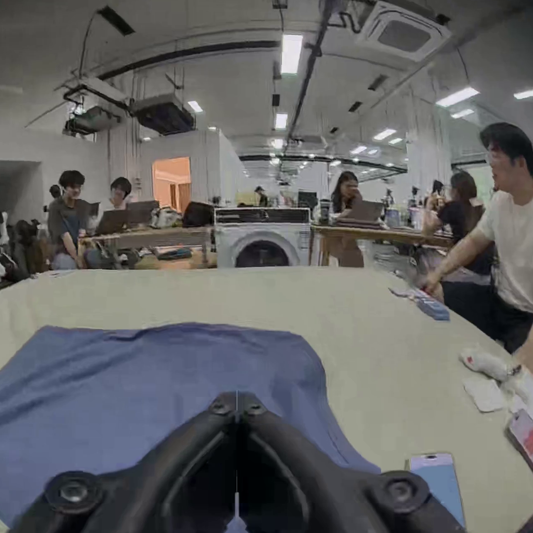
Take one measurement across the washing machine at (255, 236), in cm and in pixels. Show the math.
Real size ≈ 58.8 cm
Edge pixels: (215, 237), (310, 235)
Size in the image = √((310 − 215)² + (237 − 235)²) = 95 px
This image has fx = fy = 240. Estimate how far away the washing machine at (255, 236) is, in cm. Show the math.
Distance from the camera = focal length × real size / size in the image = 240 × 58.8 / 95 = 148.5 cm
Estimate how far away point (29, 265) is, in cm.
346.6
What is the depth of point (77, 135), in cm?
439.9
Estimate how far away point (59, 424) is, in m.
0.25
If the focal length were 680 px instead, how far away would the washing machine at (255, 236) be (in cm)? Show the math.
Distance from the camera = focal length × real size / size in the image = 680 × 58.8 / 95 = 420.9 cm
